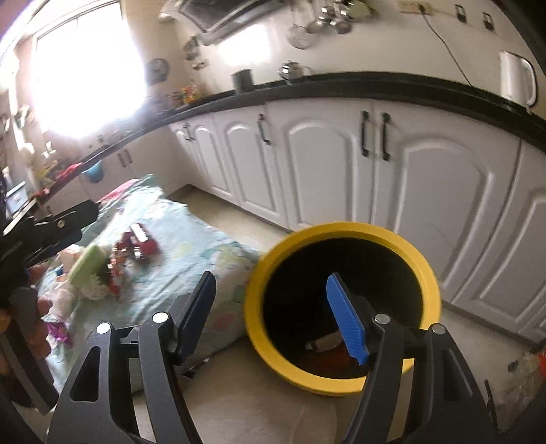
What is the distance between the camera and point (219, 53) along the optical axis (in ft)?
4.302

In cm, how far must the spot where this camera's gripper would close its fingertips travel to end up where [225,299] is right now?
14.5

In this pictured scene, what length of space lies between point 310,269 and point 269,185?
2.058ft

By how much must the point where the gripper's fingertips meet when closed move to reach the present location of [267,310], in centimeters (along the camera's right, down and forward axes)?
(-0.6, 9.0, 15.9)

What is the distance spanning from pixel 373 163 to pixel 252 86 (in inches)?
39.04

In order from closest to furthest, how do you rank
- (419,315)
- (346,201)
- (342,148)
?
(419,315) < (342,148) < (346,201)

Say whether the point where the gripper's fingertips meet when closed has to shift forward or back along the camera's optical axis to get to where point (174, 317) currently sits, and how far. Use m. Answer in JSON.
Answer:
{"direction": "back", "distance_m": 0.052}

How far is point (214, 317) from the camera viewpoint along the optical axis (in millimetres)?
237

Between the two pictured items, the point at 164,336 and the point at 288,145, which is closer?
the point at 164,336

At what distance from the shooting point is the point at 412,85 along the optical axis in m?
0.299

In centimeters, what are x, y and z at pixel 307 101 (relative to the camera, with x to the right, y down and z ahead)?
(10.9, -36.8, 54.7)

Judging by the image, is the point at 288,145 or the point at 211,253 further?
the point at 288,145

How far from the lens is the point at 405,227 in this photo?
543mm

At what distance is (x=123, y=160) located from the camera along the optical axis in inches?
51.21

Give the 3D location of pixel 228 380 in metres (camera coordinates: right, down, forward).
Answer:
(-0.054, 0.197, 0.205)

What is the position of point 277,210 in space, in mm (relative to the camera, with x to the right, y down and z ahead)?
(30, -67, 1004)

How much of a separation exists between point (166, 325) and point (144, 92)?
2415 mm

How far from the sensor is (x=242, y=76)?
104.2 cm

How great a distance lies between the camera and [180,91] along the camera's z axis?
5.792 ft

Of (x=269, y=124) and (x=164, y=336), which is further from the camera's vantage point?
(x=269, y=124)

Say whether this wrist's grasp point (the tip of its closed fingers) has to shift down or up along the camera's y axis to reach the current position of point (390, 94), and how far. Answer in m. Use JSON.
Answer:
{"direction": "up", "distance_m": 0.334}

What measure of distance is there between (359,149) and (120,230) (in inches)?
25.82

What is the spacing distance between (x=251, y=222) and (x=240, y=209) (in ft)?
0.602

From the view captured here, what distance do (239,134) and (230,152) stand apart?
0.152m

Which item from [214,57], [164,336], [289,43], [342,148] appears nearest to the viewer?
[164,336]

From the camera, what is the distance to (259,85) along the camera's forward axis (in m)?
1.183

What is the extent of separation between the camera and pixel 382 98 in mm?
382
